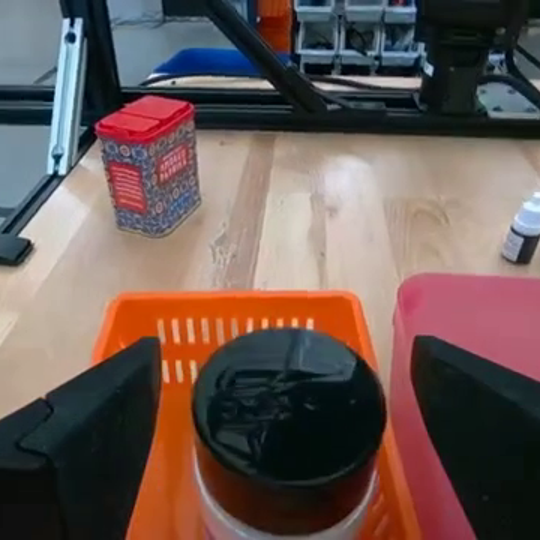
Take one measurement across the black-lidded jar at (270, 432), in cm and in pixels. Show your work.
Real span: about 3.7 cm
Edge pixels: (197, 432), (383, 432)
Apparent span = 383 - 197 = 186 px
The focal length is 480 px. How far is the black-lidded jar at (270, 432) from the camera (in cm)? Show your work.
Depth = focal length * real span / apparent span = 480 * 3.7 / 186 = 9.5 cm
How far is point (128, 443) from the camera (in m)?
0.083
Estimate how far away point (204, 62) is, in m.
2.135
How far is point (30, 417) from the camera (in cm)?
6.7
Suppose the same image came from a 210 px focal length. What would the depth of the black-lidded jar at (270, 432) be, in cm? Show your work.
Depth = focal length * real span / apparent span = 210 * 3.7 / 186 = 4.2 cm
